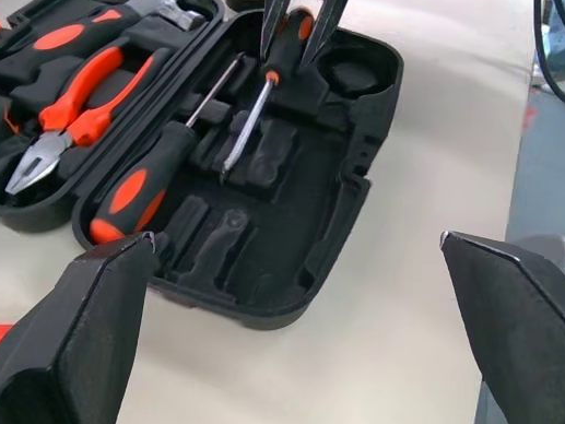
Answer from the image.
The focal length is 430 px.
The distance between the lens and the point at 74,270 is 7.3 centimeters.
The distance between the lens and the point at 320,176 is 28.1 centimeters.
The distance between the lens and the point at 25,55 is 29.6 centimeters.
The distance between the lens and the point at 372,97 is 30.4 centimeters.
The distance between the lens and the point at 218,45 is 32.3 centimeters.
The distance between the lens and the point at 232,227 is 23.4 centimeters.
